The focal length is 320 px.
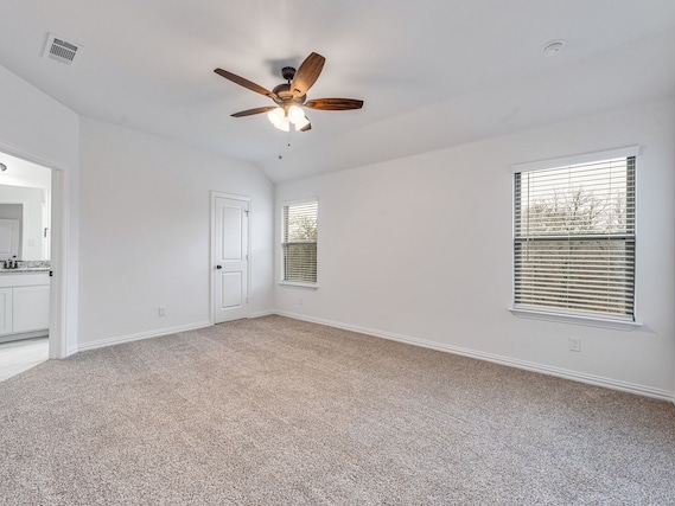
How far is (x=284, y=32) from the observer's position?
2241mm

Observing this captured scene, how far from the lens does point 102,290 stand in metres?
3.80

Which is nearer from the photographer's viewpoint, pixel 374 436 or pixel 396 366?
pixel 374 436

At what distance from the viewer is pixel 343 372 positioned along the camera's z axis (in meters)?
3.22

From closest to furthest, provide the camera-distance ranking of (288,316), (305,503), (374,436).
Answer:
(305,503) < (374,436) < (288,316)

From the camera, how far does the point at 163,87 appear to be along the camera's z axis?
116 inches

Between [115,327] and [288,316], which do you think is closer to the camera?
[115,327]

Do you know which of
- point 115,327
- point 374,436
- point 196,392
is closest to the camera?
point 374,436

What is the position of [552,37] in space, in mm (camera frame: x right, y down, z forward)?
(1504, -1521, 2359)

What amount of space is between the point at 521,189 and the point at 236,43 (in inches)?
119

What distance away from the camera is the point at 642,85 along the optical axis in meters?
2.72

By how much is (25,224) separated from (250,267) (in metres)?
3.54

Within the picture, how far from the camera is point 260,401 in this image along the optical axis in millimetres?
2563

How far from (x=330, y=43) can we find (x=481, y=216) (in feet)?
7.90

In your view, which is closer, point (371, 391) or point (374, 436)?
point (374, 436)

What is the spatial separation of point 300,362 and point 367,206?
239 cm

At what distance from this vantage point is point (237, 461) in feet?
6.02

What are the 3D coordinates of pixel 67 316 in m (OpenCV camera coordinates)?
(-3.00, 0.71, 3.43)

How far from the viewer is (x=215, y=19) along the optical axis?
2101 millimetres

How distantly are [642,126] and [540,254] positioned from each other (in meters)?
1.31

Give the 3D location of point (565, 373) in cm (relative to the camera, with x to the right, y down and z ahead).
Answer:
(214, 115, 318)

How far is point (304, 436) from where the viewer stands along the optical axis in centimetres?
210

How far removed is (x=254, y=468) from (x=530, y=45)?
3379 millimetres
